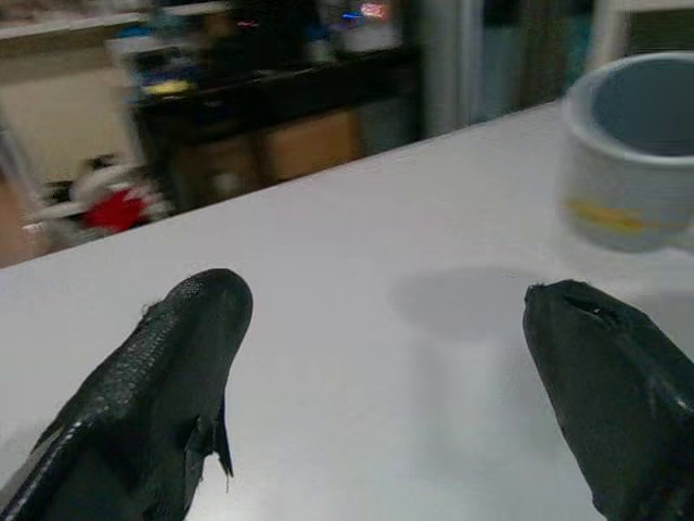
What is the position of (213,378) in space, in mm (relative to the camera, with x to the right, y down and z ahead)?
(-24, 21, 80)

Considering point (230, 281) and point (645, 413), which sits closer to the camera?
point (645, 413)

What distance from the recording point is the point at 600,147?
223mm

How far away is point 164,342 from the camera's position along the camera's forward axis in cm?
6.9

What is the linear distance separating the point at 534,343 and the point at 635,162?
166 millimetres

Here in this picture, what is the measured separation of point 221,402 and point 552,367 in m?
0.07

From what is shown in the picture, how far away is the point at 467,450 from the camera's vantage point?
0.25 meters

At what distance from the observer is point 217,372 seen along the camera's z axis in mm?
82

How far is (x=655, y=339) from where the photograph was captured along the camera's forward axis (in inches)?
2.79

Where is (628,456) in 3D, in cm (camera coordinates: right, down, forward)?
(4.3, 3.0, 6.8)

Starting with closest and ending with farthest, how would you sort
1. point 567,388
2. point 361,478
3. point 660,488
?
point 660,488 → point 567,388 → point 361,478

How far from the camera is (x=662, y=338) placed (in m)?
0.07

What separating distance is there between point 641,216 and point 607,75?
0.08 meters

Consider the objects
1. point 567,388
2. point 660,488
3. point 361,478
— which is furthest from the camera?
point 361,478

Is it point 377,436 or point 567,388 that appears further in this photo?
point 377,436

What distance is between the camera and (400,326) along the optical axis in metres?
0.35

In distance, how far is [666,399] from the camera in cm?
6.2

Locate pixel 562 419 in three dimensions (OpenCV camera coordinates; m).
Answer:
(0.042, 0.031, 0.087)

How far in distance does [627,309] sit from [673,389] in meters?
0.02

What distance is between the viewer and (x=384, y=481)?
0.802 ft

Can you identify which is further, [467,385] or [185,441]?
[467,385]

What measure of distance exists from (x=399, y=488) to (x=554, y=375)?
18.1cm
